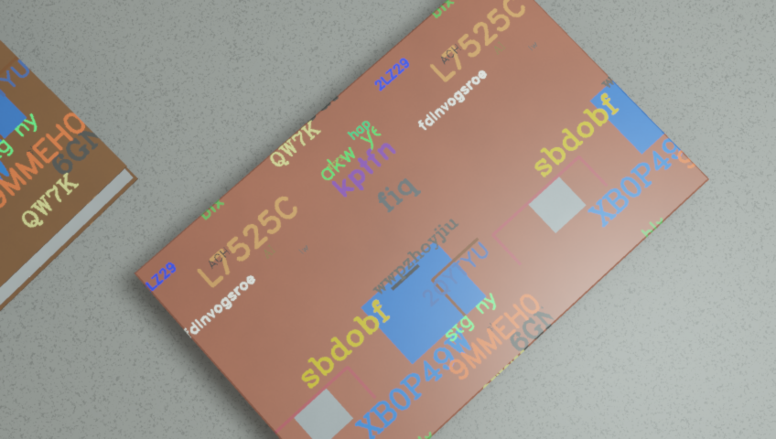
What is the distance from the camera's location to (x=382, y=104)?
62.4 cm

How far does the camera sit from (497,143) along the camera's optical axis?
0.621 m

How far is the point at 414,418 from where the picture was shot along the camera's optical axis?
597 millimetres

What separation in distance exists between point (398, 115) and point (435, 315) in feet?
0.323

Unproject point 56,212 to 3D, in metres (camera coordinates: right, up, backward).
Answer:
(-0.157, 0.003, -0.611)

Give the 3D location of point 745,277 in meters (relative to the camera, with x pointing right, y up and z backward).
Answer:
(0.176, -0.029, -0.635)

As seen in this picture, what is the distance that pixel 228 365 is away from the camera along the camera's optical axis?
23.68 inches

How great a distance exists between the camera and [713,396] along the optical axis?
0.624m

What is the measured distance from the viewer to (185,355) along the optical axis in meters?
0.628

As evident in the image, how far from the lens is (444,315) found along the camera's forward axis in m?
0.606

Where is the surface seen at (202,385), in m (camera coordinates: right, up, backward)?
(-0.090, -0.081, -0.625)

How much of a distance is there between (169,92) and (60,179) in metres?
0.074

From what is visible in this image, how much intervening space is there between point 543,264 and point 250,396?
151mm

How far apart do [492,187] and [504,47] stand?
0.070 metres

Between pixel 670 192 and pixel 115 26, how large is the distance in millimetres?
290

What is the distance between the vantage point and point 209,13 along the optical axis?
0.660 meters

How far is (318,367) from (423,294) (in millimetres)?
59

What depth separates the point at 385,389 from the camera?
599 millimetres
